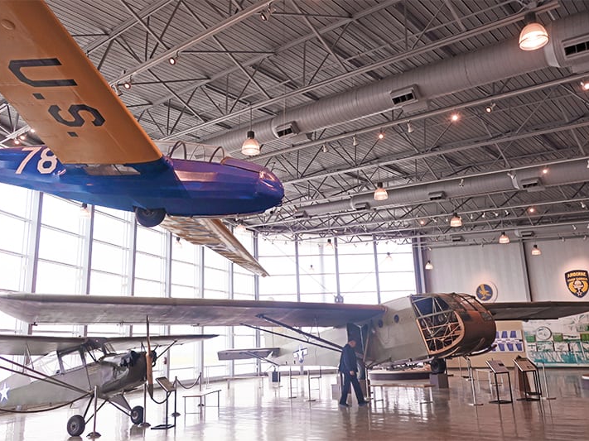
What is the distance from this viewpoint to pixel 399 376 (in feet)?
56.1

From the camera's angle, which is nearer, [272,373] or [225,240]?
[225,240]

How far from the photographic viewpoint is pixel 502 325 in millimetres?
20733

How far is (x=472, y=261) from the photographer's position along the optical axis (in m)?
27.1

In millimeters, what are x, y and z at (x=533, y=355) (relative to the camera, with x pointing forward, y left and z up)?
(21257, -11208, -6323)

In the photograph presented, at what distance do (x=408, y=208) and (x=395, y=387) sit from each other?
419 inches

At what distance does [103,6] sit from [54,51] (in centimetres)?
676

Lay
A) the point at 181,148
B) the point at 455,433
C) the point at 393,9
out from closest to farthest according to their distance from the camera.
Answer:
1. the point at 181,148
2. the point at 455,433
3. the point at 393,9

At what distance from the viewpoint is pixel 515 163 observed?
16288 mm

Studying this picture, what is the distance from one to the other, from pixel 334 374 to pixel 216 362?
6.27 m

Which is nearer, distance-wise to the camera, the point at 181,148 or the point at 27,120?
the point at 27,120

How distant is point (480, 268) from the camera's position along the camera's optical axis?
2691cm

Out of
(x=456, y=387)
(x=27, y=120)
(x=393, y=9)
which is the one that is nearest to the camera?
(x=27, y=120)

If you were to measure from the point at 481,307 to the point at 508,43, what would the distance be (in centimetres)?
521

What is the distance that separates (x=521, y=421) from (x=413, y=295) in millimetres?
3398

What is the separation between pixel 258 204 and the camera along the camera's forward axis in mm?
4819

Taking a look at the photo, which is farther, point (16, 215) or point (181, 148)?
point (16, 215)

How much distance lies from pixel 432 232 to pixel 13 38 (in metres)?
26.0

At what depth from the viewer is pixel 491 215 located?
23.7 meters

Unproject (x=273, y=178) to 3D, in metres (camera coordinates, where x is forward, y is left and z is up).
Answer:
(4.96, 0.23, 0.46)

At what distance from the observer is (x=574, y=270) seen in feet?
81.1

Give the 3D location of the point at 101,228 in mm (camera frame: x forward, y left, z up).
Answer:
(16935, 7237, -310)

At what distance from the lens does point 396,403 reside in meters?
10.6
